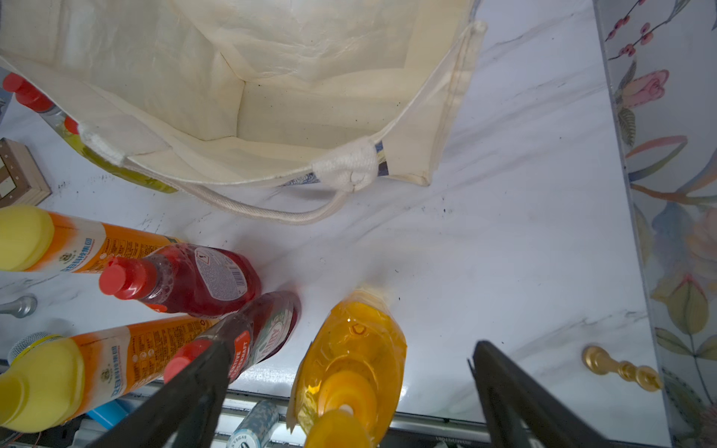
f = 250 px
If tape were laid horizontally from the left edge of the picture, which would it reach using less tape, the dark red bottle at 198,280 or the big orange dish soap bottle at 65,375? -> the big orange dish soap bottle
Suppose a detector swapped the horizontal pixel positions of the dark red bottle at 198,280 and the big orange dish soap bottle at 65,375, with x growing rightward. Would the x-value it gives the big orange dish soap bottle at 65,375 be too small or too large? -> too large
